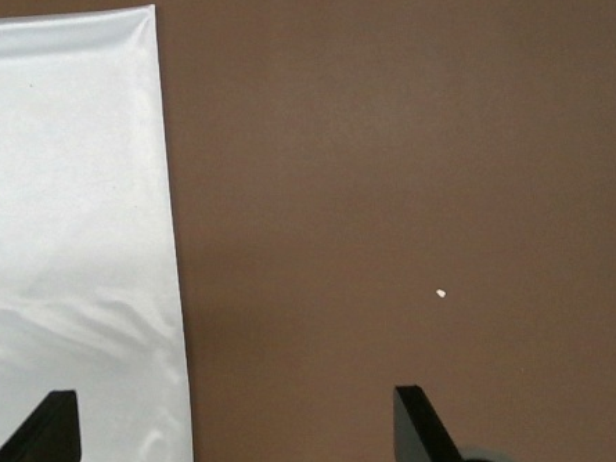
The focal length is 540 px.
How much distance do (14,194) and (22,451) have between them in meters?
0.558

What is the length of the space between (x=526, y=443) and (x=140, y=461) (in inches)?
17.98

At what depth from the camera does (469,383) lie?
65.0cm

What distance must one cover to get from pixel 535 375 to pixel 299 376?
0.908 feet

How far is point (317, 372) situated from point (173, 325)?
0.176 metres

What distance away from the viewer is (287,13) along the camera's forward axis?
593 millimetres

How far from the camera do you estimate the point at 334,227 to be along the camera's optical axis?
621mm

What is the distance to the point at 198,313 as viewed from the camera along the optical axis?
24.44 inches

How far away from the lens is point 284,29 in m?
0.595

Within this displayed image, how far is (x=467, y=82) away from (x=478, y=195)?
0.130 meters

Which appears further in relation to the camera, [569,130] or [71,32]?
[569,130]

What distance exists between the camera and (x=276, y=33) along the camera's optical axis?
1.951 ft

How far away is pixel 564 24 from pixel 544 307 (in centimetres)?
32.7

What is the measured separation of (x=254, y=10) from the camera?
0.590 metres

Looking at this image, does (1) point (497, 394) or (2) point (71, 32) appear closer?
(2) point (71, 32)

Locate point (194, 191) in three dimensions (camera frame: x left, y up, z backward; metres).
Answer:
(0.130, 0.045, -0.606)

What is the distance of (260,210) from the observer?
0.614 m

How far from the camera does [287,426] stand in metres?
0.642

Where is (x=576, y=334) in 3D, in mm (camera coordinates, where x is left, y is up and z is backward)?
(-313, -120, -652)

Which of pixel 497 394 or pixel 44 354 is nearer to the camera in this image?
pixel 44 354

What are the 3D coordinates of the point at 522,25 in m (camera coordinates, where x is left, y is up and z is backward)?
(-0.244, 0.235, -0.611)
